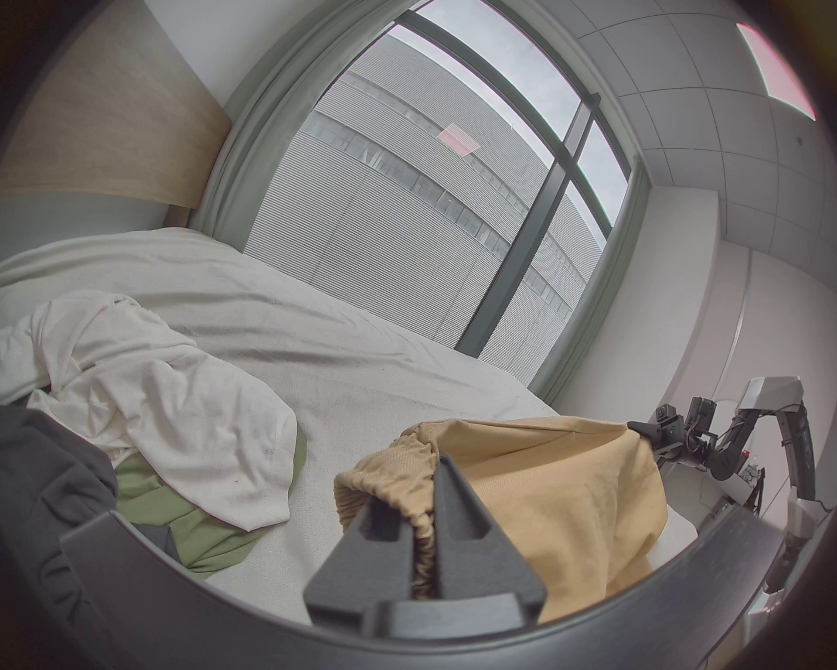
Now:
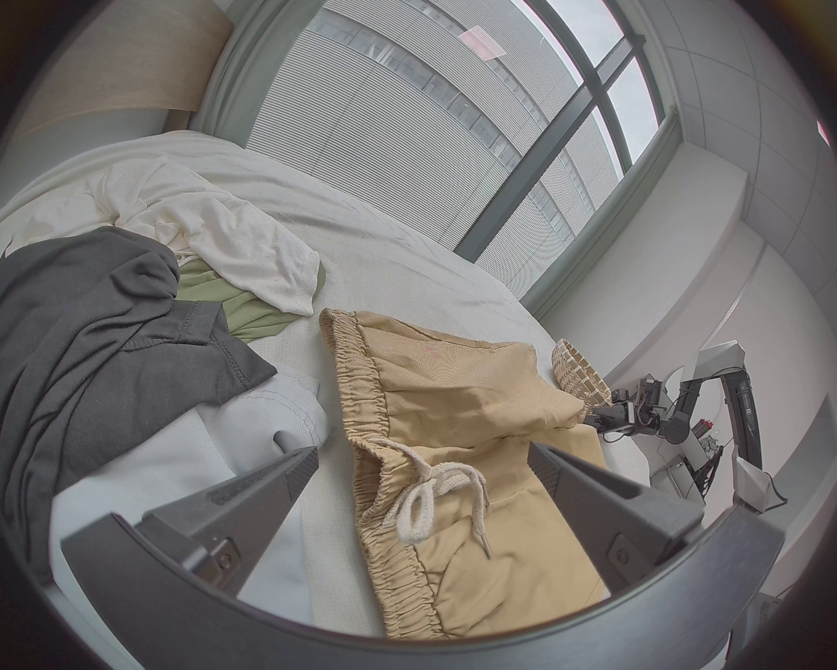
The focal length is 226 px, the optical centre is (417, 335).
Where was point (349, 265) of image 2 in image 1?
[338, 418]
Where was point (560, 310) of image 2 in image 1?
[572, 387]
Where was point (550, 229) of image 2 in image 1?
[548, 308]
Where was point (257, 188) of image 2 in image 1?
[240, 310]
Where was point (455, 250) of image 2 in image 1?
[457, 347]
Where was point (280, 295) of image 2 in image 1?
[243, 505]
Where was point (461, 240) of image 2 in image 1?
[462, 334]
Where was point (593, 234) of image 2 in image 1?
[590, 304]
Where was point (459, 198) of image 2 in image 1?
[456, 293]
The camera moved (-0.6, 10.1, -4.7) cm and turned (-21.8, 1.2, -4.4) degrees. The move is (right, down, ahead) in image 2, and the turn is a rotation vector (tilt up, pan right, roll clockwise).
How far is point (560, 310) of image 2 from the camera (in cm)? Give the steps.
In image 1: (572, 387)
Lens distortion: too large to triangulate
Depth ~ 185.0 cm
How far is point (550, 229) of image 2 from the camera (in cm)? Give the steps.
In image 1: (548, 308)
Lens distortion: too large to triangulate
Depth ~ 142.6 cm
